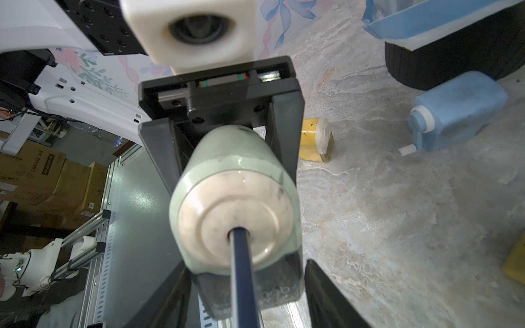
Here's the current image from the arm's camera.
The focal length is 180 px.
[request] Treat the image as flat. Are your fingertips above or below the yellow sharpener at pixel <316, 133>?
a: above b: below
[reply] b
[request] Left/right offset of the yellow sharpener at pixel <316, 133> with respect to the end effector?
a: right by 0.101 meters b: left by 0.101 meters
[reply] a
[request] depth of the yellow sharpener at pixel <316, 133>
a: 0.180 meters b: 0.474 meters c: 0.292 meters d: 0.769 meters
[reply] c
